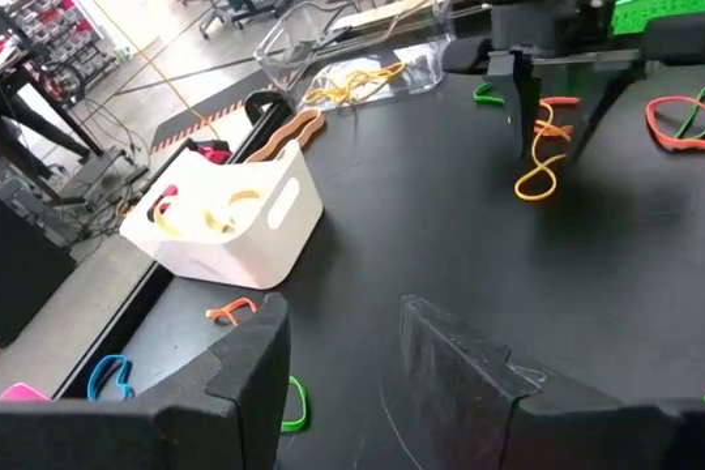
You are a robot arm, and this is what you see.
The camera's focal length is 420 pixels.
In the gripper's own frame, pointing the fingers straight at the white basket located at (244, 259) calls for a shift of 6.8 centimetres to the left and 9.2 centimetres down.
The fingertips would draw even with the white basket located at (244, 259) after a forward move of 25.6 centimetres.
